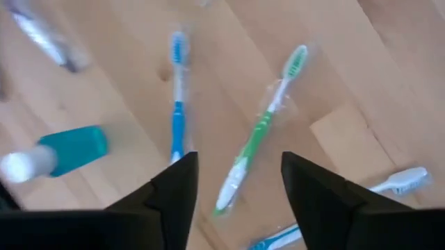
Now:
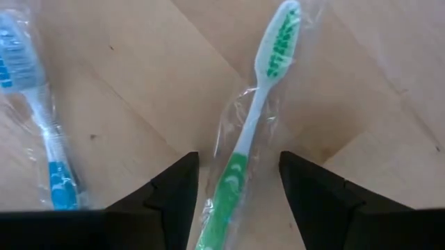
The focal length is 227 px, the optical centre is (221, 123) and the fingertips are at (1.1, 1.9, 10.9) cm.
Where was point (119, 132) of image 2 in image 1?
[212, 93]
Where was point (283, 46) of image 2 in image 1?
[297, 63]
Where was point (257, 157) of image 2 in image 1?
[277, 115]
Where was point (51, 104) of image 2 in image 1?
[187, 74]
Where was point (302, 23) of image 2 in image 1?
[307, 55]
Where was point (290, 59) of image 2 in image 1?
[299, 69]
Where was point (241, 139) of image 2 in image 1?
[271, 104]
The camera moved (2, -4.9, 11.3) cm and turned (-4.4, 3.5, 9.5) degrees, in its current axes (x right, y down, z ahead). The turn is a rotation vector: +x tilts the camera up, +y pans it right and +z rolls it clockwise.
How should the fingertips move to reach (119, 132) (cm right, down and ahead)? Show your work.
In image 1: (212, 93)
Lens distortion: small
Corrected for the turn = (212, 93) rotated by (4.4, -3.5, -9.5) degrees = (192, 78)
Shift in x = 192 − 119 = 73 px
Pixels from centre = 192 − 221 = -29 px
Depth = (focal length × move right − pixels from centre × move ahead) ÷ shift = (227 × 2 − (-29) × 11.3) ÷ 73 = (454 − (-327.7)) ÷ 73 = 781.7 ÷ 73 = 10.7 cm
Right of the camera = (x − centre x) × depth ÷ focal length = (119 − 221) × 10.7 ÷ 227 = -4.8 cm
Down from the camera = (y − centre y) × depth ÷ focal length = (132 − 123) × 10.7 ÷ 227 = 0.4 cm
From the fingertips = (right, down, depth) − fingertips = (-4.8, 0.4, 10.7) − (1.1, 1.9, 10.9) = (-5.9, -1.5, -0.2) cm
Between the fingers? no
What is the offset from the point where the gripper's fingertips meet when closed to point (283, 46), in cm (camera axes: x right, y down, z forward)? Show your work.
In image 1: (297, 63)
Lens distortion: small
Corrected for the turn = (297, 63) rotated by (4.4, -3.5, -9.5) degrees = (271, 34)
Shift in x = 271 − 283 = -12 px
Pixels from centre = 271 − 221 = 50 px
Depth = (focal length × move right − pixels from centre × move ahead) ÷ shift = (227 × 2 − 50 × 11.3) ÷ (-12) = (454 − 565) ÷ (-12) = -111 ÷ (-12) = 9.2 cm
Right of the camera = (x − centre x) × depth ÷ focal length = (283 − 221) × 9.2 ÷ 227 = 2.5 cm
Down from the camera = (y − centre y) × depth ÷ focal length = (46 − 123) × 9.2 ÷ 227 = -3.1 cm
From the fingertips = (right, down, depth) − fingertips = (2.5, -3.1, 9.2) − (1.1, 1.9, 10.9) = (1.4, -5.0, -1.7) cm
Between the fingers? no
